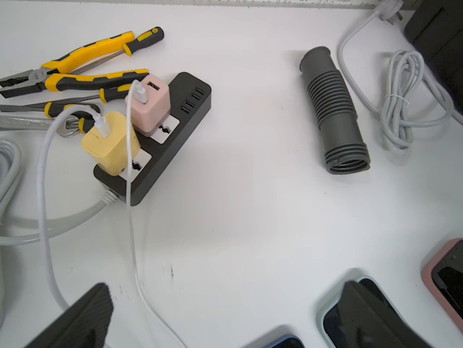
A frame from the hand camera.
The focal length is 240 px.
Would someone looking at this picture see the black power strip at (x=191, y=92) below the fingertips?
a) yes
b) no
b

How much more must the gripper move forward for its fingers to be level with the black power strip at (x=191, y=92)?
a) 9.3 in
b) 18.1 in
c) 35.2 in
a

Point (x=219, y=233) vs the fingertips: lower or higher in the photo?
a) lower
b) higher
b

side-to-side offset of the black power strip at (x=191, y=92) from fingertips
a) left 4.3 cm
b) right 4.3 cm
a

